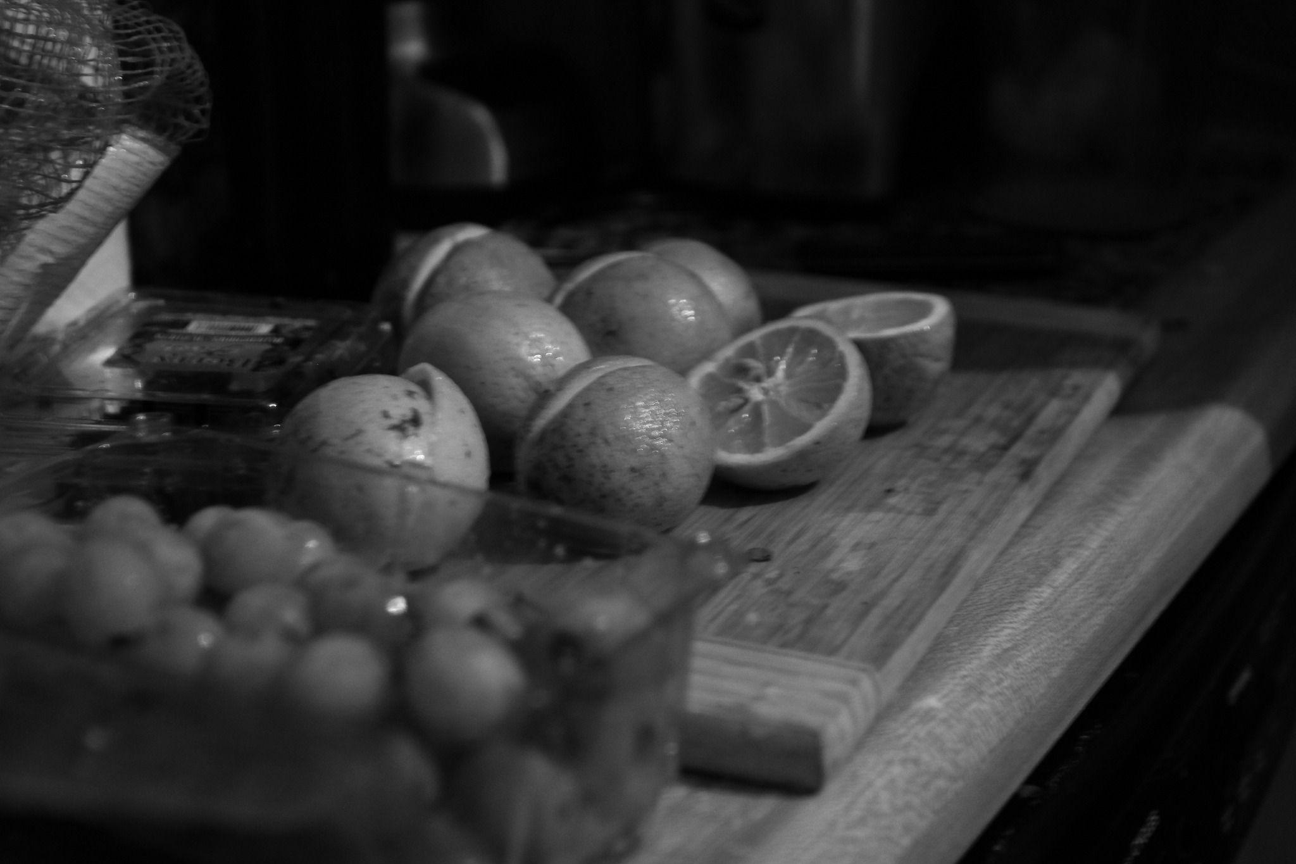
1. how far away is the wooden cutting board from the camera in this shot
30.2 in
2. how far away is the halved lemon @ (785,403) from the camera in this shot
31.7 in
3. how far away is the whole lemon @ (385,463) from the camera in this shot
28.0 in
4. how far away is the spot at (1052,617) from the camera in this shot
28.8 in
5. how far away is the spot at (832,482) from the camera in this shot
32.0 in
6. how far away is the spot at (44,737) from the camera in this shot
22.0 in
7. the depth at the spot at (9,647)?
22.2 in
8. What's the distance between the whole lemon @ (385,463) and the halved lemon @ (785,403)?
6.3 in
